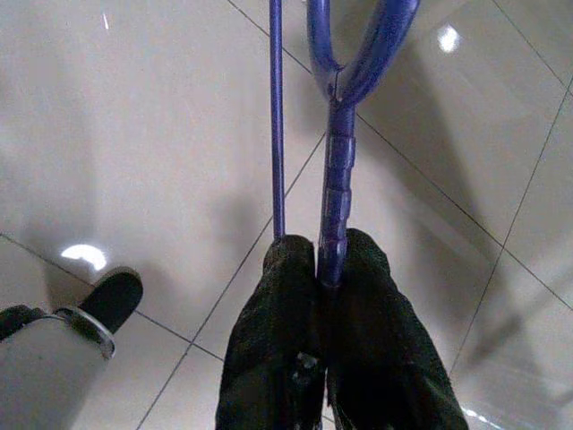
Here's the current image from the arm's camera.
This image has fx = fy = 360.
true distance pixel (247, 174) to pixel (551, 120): 0.93 m
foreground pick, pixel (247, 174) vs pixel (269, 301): pixel (269, 301)
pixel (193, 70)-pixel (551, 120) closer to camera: pixel (193, 70)
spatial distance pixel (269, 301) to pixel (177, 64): 0.69 m
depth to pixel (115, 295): 0.56 m
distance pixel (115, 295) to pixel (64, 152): 0.25 m
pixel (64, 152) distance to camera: 0.59 m
